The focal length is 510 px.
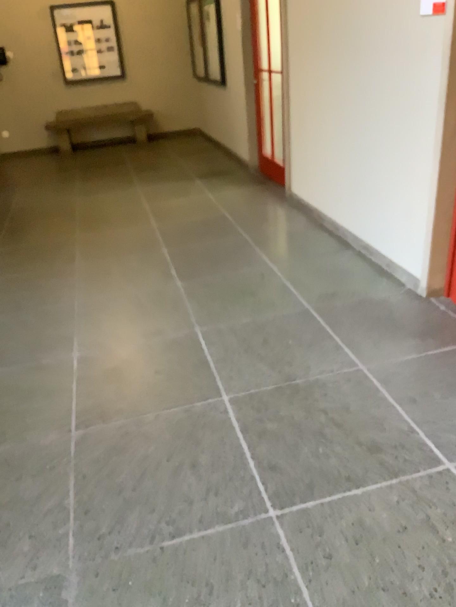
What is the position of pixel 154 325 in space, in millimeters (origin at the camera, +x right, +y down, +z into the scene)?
(-437, 168, 3074)

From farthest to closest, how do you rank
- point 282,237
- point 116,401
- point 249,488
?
point 282,237, point 116,401, point 249,488

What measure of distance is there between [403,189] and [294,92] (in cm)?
200

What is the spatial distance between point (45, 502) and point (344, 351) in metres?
1.56

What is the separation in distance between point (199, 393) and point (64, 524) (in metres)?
0.84

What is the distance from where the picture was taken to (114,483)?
198cm

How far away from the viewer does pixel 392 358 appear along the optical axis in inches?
101

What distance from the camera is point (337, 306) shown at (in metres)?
3.08

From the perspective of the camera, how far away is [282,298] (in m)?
3.24

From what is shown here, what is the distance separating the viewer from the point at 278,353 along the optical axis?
2.69 m

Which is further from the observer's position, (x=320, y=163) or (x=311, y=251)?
(x=320, y=163)

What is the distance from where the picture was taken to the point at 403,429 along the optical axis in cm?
210

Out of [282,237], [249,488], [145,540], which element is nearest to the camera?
[145,540]

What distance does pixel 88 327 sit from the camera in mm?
3109

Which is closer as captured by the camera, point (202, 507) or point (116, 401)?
point (202, 507)

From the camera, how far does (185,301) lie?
332 centimetres

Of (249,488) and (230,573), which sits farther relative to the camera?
(249,488)

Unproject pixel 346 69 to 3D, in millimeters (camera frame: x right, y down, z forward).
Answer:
(826, -1575, 3523)

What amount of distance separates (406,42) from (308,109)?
1.57 m

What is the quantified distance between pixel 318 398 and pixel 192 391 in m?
0.60

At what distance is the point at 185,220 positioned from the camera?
4.78m

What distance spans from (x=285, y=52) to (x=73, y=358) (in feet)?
11.4

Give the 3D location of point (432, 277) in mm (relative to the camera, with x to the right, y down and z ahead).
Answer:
(1200, -114, 2986)
